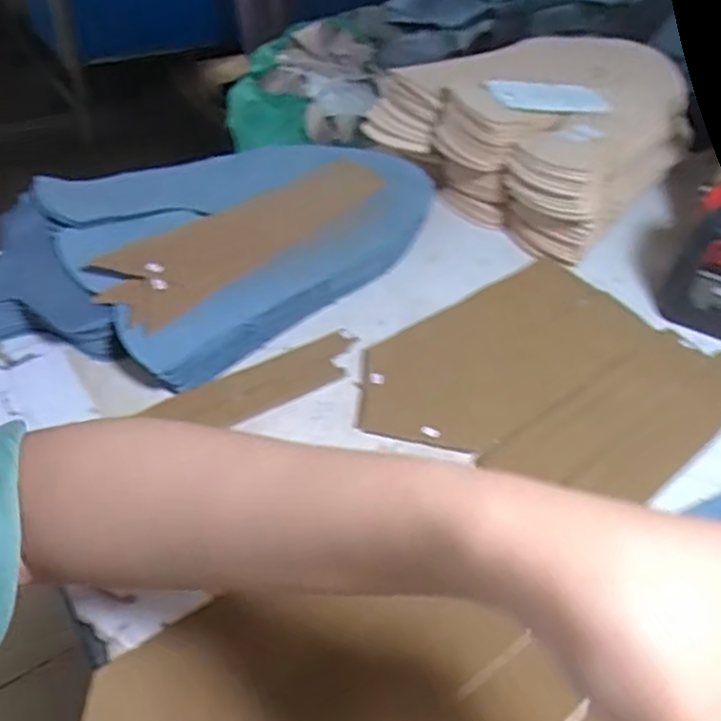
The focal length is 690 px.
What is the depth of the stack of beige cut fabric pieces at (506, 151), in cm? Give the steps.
Opposite edges: (360, 130), (690, 130)
Actual span: about 31.0 cm
Span in pixels = 690 - 360 = 330 px
Distance from the camera = focal length * actual span / span in pixels = 690 * 31.0 / 330 = 64.8 cm
